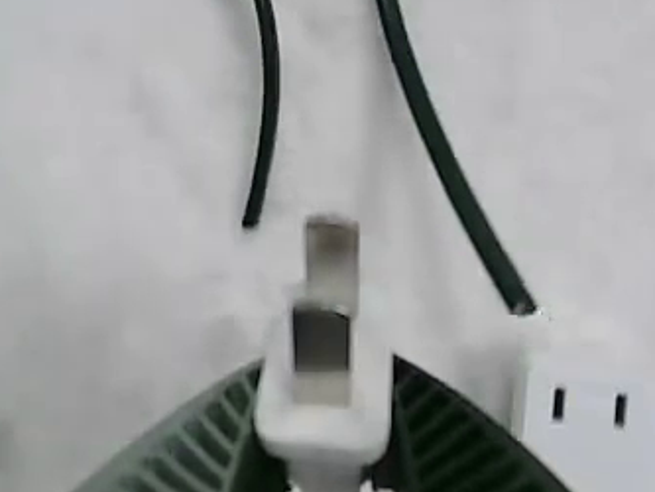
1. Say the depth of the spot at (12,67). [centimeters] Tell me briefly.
In this image, the depth of the spot at (12,67) is roughly 21.8 centimeters.
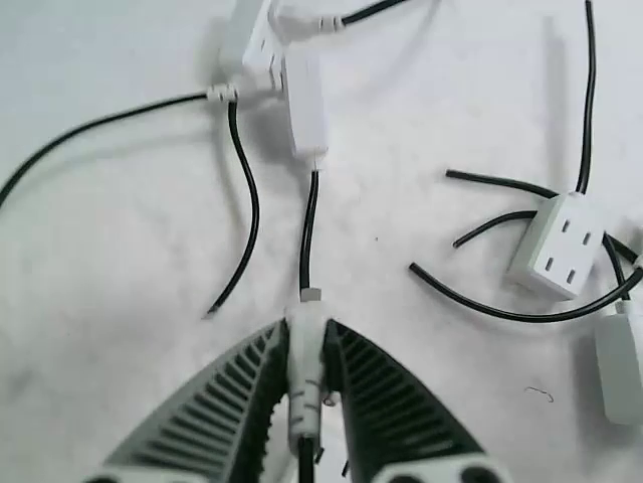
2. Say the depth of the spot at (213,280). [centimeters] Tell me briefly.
In this image, the depth of the spot at (213,280) is roughly 23.0 centimeters.
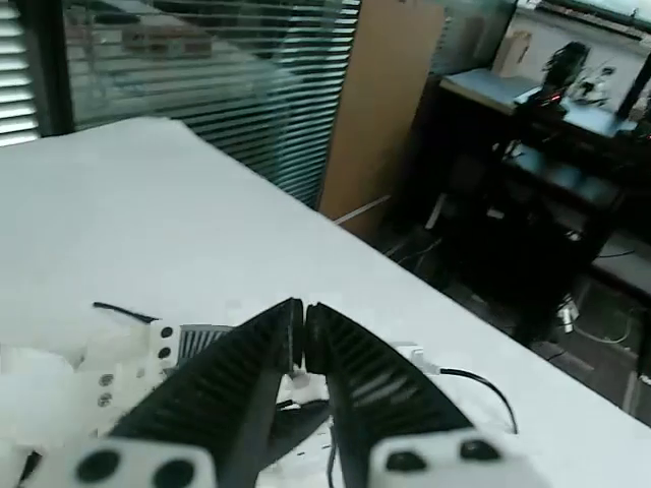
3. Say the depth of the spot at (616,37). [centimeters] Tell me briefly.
In this image, the depth of the spot at (616,37) is roughly 169.0 centimeters.
